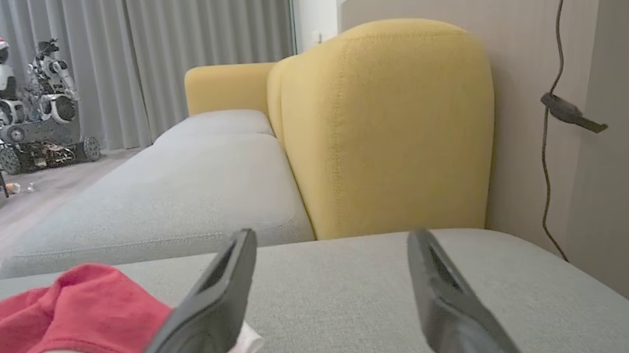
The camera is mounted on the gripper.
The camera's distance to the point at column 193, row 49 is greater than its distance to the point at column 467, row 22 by 284.5cm.
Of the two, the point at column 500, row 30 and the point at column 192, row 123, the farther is the point at column 192, row 123.
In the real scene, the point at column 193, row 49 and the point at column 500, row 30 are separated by 339.0cm, point to point.
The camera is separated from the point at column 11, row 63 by 337.7cm.
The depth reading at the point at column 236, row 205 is 78.2cm.
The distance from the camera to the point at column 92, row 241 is 68.1cm.
